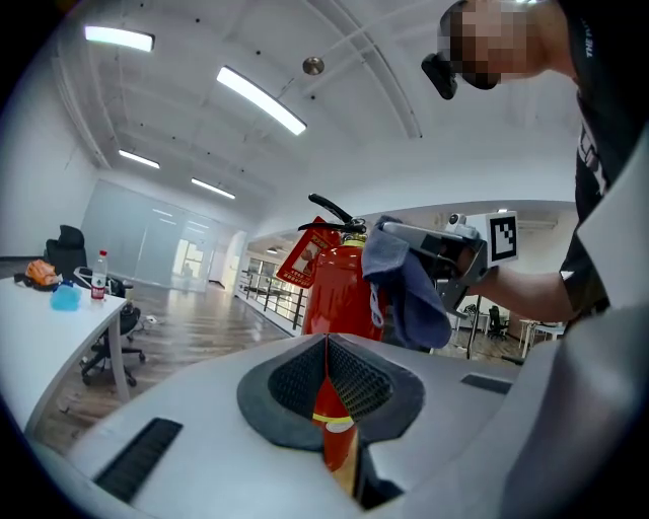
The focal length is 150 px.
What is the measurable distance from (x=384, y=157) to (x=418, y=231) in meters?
2.755

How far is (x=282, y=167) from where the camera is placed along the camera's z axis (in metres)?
3.491

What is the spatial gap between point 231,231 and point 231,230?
3.8 cm

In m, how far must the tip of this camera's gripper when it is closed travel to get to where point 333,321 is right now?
0.086

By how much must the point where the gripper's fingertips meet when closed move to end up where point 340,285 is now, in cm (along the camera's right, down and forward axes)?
(1.1, -2.0, 8.8)

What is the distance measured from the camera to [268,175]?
12.610ft

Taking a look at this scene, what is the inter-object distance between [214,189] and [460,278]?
4707 mm

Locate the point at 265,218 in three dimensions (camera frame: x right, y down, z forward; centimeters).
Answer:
(-197.6, -135.4, 471.7)

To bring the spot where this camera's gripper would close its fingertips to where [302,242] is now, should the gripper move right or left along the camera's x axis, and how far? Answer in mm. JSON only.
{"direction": "left", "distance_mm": 47}

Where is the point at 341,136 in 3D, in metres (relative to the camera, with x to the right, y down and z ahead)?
(0.285, -2.302, 2.392)

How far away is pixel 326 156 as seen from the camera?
294.4 centimetres

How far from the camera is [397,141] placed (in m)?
2.064

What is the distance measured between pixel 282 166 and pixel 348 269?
4.186 m

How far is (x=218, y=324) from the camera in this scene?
2278mm

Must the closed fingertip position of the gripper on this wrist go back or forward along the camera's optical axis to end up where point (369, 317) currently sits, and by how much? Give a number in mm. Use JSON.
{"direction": "forward", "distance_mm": 81}

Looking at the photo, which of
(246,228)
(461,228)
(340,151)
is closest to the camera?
(461,228)

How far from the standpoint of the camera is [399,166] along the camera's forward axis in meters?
2.003

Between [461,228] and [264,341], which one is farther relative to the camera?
[264,341]

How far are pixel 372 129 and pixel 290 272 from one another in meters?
3.044

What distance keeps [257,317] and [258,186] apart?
3841 millimetres

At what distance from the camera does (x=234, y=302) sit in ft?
13.156

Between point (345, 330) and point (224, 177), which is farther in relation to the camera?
point (224, 177)

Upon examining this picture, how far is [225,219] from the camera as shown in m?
4.486

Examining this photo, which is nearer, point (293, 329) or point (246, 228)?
point (293, 329)

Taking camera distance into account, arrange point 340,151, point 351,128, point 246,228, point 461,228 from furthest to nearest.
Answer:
point 246,228 → point 340,151 → point 351,128 → point 461,228

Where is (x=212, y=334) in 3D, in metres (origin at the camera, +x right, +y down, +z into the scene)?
(-1.736, 1.139, 1.901)

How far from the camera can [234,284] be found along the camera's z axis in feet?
15.562
